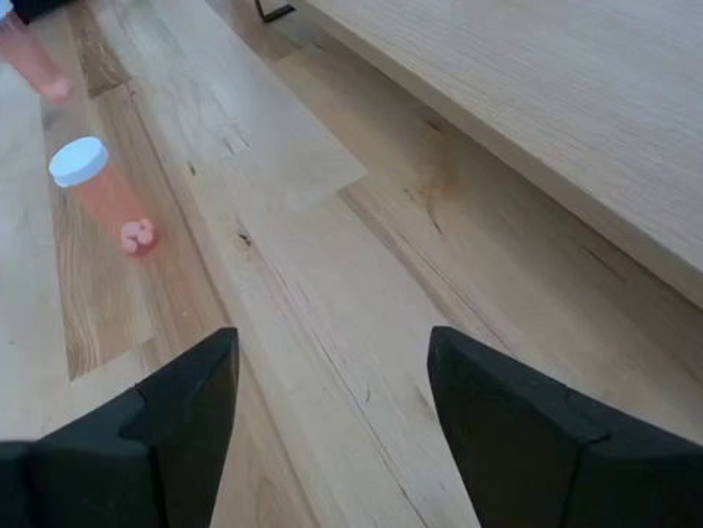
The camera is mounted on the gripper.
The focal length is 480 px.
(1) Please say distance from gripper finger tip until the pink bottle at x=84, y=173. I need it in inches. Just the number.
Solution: 6.4
